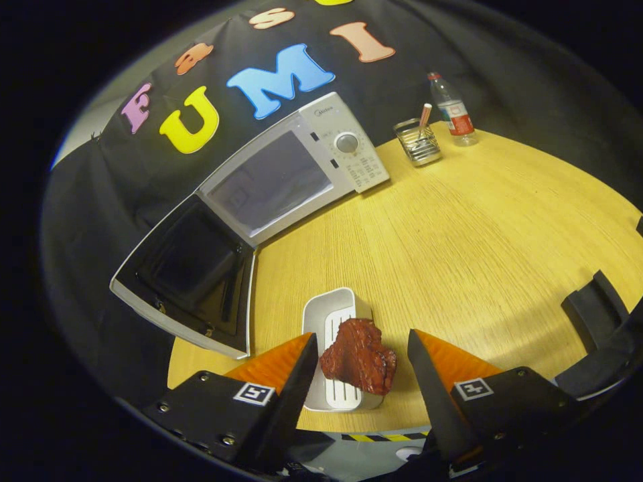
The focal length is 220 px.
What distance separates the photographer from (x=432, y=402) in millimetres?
65

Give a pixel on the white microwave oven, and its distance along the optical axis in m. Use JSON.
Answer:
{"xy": [342, 150], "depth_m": 0.367}

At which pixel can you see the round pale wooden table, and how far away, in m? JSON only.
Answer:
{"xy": [495, 234], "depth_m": 0.212}

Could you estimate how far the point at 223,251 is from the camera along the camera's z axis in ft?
1.466

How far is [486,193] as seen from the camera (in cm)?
26.2

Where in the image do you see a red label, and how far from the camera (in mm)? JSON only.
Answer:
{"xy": [453, 110], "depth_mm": 312}

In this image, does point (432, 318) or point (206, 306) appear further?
point (206, 306)

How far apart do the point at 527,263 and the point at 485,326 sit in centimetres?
9.8

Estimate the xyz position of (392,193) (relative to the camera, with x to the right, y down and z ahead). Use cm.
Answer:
(13.3, -10.6, 39.8)

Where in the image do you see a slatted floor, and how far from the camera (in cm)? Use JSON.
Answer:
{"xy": [328, 314], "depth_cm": 27.8}

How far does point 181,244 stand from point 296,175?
28.3 centimetres

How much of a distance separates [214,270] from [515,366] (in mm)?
477

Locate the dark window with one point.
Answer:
(194, 274)

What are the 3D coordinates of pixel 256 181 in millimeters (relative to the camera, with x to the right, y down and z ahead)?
(-146, -150, 455)

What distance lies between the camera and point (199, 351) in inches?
16.18

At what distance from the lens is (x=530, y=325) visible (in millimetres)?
121

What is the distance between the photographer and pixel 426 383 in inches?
3.19

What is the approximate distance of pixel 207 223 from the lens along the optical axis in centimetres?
45.2

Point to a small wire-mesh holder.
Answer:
[416, 142]

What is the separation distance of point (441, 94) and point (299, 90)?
22.32 inches

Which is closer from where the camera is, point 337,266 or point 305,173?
point 337,266

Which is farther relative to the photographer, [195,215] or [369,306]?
[195,215]

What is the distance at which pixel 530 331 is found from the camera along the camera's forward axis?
0.384 ft
